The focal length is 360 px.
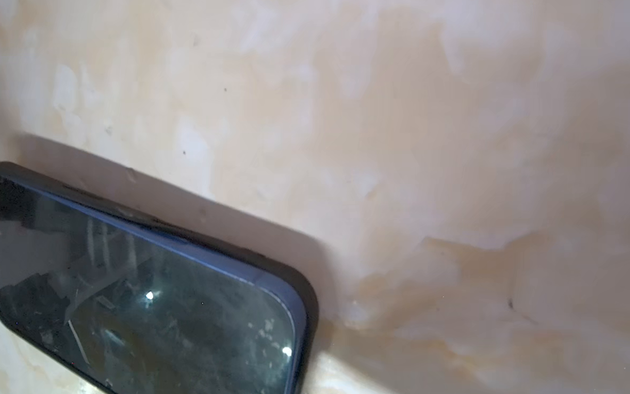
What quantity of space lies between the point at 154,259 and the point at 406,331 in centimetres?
8.2

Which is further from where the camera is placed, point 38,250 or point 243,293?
point 38,250

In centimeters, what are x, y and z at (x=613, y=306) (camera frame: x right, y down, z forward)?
(7.0, 2.4, 8.8)

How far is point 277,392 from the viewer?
10.8cm

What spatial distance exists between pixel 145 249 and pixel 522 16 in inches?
4.74

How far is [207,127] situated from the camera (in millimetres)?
118

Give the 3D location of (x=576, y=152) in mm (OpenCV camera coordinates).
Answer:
(60, -9, 87)

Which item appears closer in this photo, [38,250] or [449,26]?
[449,26]

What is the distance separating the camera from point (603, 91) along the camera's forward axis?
0.277ft

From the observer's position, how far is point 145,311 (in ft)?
0.393

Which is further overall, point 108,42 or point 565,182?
point 108,42

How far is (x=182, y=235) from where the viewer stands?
0.120 m

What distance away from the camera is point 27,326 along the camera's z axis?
0.146m

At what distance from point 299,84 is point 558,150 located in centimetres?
6.8

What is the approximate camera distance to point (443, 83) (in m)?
0.094

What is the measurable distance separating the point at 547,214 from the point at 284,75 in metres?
0.077

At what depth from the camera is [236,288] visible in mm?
105

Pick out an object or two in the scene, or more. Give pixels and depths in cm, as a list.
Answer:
- black phone case [309,298]: 10.8 cm
